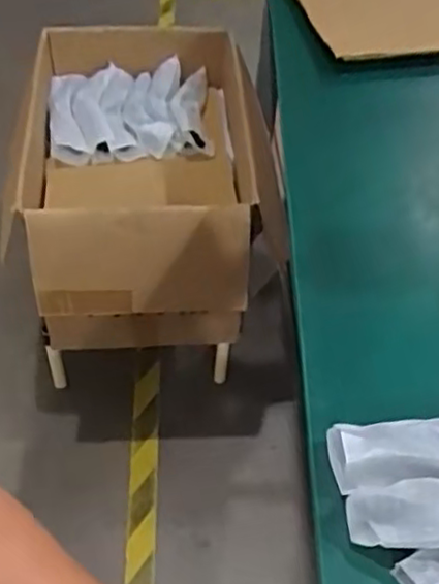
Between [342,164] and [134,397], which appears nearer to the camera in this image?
[342,164]

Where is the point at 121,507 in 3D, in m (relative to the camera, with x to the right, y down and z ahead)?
(-0.201, 0.440, 1.418)

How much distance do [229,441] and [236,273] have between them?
1.442ft

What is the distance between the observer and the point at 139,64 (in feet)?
5.54

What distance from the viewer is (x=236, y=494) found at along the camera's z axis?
1.41 meters

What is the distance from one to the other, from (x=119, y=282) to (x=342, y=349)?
486 millimetres

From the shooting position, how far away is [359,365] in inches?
32.86

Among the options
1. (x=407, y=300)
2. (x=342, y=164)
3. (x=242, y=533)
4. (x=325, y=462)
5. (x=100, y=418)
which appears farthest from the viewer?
(x=100, y=418)

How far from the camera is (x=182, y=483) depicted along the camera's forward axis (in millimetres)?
1448

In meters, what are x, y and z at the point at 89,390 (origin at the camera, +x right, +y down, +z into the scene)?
(-0.292, 0.221, 1.583)

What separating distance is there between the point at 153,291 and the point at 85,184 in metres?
0.37

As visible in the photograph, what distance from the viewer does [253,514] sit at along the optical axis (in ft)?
4.54

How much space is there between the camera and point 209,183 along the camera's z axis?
1530 millimetres

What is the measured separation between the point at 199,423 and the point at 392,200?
78.7 cm

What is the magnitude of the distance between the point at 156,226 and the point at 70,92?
0.50 metres

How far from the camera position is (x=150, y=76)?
1608mm

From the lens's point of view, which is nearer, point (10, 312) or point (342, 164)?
point (342, 164)

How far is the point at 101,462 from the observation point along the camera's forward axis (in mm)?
1481

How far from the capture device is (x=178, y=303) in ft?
4.22

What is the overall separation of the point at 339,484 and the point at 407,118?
637 mm

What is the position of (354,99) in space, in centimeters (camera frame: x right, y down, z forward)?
(20.8, -29.3, 114.6)

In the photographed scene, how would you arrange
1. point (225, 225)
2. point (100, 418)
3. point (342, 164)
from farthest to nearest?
point (100, 418)
point (225, 225)
point (342, 164)
